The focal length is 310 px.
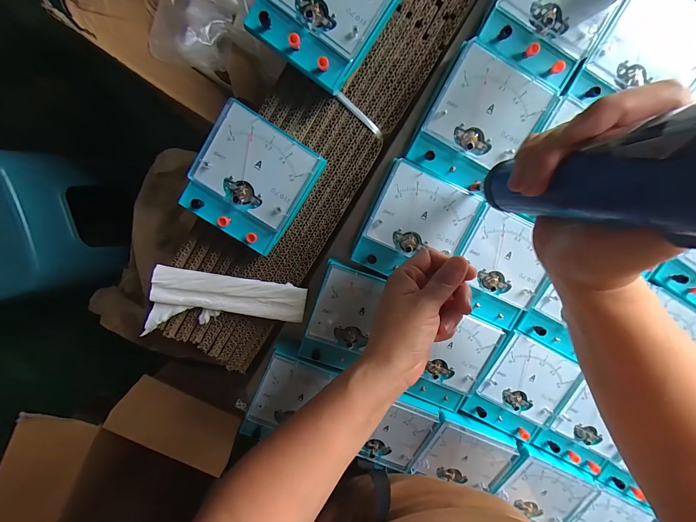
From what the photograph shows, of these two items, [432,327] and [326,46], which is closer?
[432,327]

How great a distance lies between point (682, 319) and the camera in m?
0.341

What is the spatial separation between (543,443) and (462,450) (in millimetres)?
104

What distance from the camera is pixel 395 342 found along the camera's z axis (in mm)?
242

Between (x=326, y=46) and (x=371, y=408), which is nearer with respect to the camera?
(x=371, y=408)

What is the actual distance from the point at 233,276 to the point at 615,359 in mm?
337

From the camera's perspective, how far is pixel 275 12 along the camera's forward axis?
273 mm

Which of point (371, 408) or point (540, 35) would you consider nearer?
point (371, 408)

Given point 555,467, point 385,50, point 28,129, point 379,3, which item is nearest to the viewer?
point 379,3

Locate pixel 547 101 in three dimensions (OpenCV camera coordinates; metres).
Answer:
(0.186, -0.149, 0.287)

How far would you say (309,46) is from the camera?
0.912ft

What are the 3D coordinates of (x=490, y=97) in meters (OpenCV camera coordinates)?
(0.133, -0.153, 0.286)

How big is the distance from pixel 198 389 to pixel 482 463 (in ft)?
1.946

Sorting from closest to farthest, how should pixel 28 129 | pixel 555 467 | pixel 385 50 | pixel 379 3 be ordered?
pixel 379 3 < pixel 385 50 < pixel 555 467 < pixel 28 129

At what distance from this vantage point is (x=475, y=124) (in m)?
0.293

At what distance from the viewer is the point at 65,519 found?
0.650m

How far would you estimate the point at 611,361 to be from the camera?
206mm

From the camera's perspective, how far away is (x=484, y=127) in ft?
0.967

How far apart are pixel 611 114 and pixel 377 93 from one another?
21.8 centimetres

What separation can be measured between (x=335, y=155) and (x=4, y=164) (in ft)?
2.696

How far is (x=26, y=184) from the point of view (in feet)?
2.294

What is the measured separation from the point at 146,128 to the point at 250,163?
1.186m

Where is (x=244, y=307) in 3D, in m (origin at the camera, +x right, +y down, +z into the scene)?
(-0.113, 0.050, 0.336)
